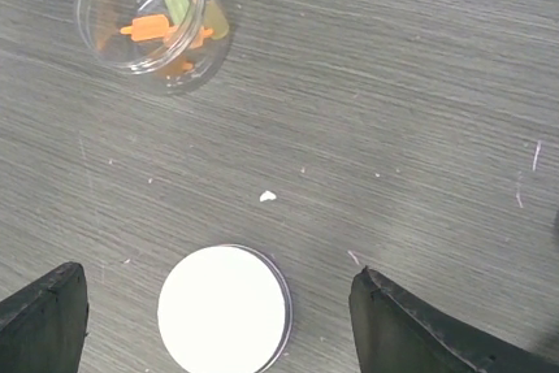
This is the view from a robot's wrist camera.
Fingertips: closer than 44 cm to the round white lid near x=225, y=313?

yes

